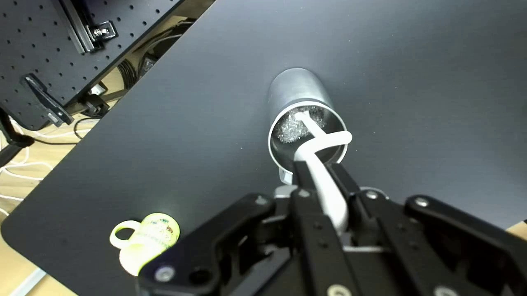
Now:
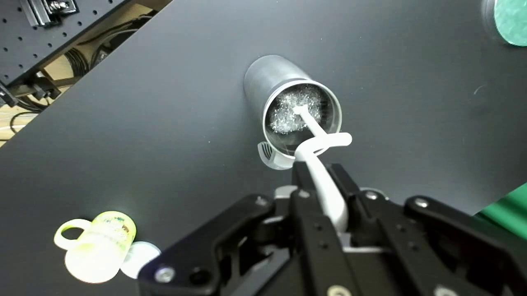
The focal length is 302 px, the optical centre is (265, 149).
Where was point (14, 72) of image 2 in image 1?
[68, 94]
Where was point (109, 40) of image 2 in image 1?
[152, 48]
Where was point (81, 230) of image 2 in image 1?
[132, 231]
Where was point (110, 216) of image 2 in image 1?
[156, 217]
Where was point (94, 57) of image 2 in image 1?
[140, 64]
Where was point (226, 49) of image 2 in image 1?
[253, 59]
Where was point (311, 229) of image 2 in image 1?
on the gripper
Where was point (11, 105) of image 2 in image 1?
[68, 123]
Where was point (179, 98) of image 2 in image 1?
[211, 108]
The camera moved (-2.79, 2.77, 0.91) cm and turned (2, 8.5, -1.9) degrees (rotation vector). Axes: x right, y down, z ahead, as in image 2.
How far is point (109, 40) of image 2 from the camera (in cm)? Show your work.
Same point in image 1: (152, 48)
Lens distortion: small
Corrected for the turn = (152, 48) rotated by (-2, -8.5, 1.9) degrees = (103, 48)
Parallax in y = 48 - 40 = 8 px, too small to triangulate
Estimated depth ≈ 122.0 cm
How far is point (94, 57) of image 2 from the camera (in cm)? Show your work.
Same point in image 1: (140, 64)
Lens distortion: small
Corrected for the turn = (140, 64) rotated by (-2, -8.5, 1.9) degrees = (88, 64)
Parallax in y = 64 - 57 = 7 px, too small to triangulate
Estimated depth ≈ 123.7 cm
